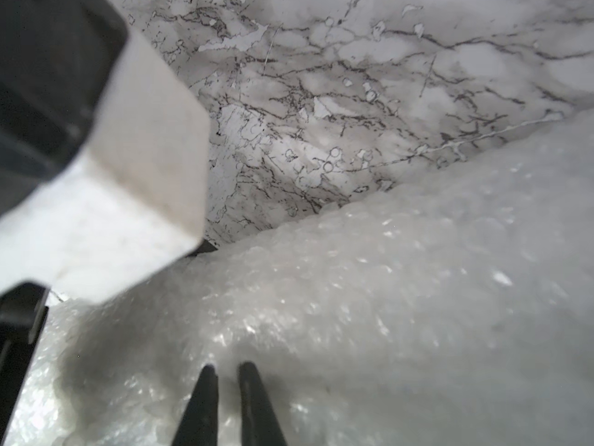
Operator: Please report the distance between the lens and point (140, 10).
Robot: approx. 20.9 cm
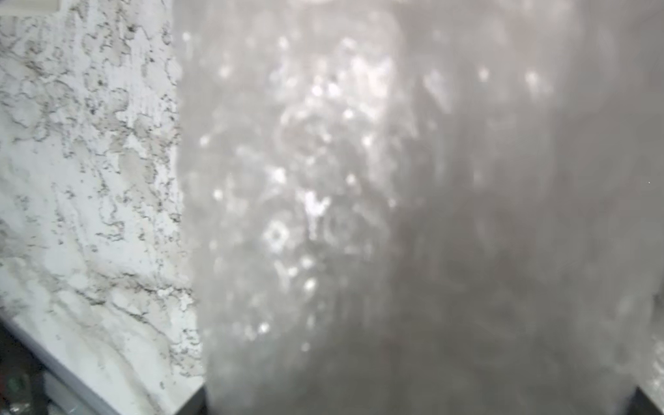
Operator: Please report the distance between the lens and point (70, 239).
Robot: approx. 28.3 cm
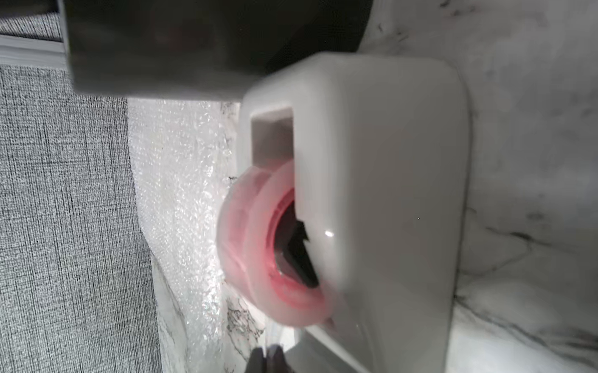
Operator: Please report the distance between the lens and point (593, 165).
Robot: approx. 6.9 cm
